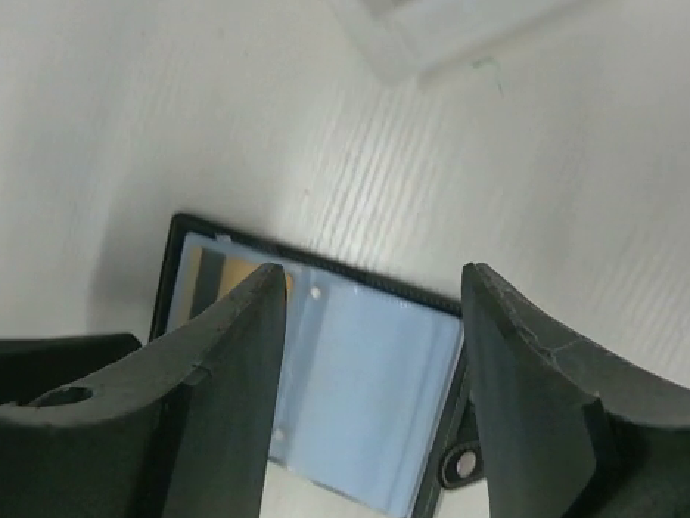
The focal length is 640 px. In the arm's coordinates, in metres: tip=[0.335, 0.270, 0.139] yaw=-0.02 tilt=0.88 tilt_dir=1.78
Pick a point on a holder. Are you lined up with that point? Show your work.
Holder: pixel (382, 385)
Going straight down, the gripper lands at: (456, 232)
Error right in the picture ≈ -0.033 m
Error up in the picture ≈ -0.069 m
Picture right, in the arm's axes = (cos(yaw), sin(yaw)) = (cos(-0.02), sin(-0.02)) = (1.000, -0.020)
Picture up, in the arm's axes = (-sin(yaw), cos(yaw)) = (0.020, 1.000)
Move = error right * picture right + error up * picture up = -0.033 * (1.000, -0.020) + (-0.069) * (0.020, 1.000) = (-0.034, -0.068) m
Goal = tip + move = (0.335, 0.270) + (-0.034, -0.068) = (0.301, 0.202) m
Length of the move = sqrt((-0.034)^2 + (-0.068)^2) = 0.076 m
Lined up (within 0.02 m)? 0.076 >= 0.02, so no
